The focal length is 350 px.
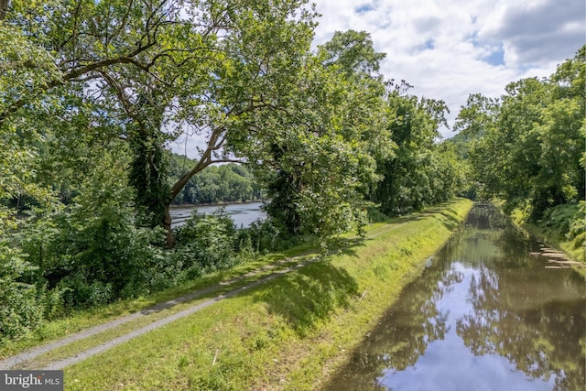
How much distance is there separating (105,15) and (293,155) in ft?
24.9

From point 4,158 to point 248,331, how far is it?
278 inches

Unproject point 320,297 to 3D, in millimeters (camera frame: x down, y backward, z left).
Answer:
(3863, -13320, -1027)

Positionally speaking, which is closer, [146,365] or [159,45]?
[146,365]

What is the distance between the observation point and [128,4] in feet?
35.4

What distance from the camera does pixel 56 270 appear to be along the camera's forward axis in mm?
11047

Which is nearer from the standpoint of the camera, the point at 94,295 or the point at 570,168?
the point at 94,295

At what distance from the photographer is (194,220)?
1641 centimetres

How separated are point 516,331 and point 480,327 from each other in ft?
3.81

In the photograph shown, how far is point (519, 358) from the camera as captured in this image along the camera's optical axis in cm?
1077

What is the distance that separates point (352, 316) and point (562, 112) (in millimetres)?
25904

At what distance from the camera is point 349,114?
61.1 ft

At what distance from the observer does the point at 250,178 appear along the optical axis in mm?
22375

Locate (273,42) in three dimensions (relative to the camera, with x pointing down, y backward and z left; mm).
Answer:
(-5846, -13398, 753)

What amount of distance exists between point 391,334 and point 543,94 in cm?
4150

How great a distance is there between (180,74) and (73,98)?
3.61 meters

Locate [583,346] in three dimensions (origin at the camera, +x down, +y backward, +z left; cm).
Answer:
(483, -1121, -930)

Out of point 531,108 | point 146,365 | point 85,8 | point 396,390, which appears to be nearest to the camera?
point 146,365

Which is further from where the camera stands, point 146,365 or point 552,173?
point 552,173

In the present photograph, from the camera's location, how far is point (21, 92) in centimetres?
768

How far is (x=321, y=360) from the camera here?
10.2 m

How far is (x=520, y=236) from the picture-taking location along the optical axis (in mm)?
33844

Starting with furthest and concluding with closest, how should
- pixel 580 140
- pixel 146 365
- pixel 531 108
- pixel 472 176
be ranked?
1. pixel 472 176
2. pixel 531 108
3. pixel 580 140
4. pixel 146 365
